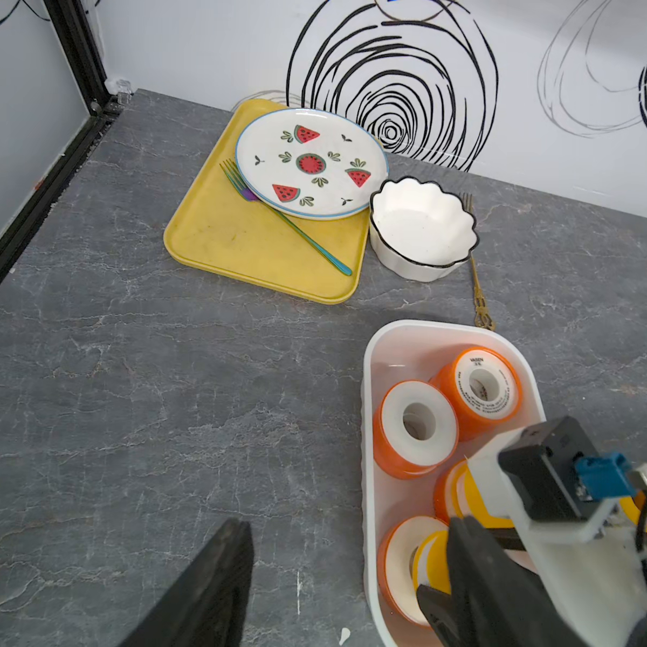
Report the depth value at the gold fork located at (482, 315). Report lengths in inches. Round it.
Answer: The gold fork located at (482, 315) sits about 18 in away.
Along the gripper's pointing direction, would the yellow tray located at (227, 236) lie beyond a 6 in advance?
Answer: yes
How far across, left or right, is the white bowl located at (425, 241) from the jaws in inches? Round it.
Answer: It comes to 4 in right.
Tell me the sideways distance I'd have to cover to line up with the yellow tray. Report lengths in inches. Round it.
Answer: Maybe 6 in left.
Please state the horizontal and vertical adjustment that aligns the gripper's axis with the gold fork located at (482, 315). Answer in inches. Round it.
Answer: Aligning the claw with the gold fork located at (482, 315) in the gripper's frame takes 7 in right and 4 in down.
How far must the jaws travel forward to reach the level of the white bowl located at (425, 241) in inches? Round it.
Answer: That'd be 16 in.
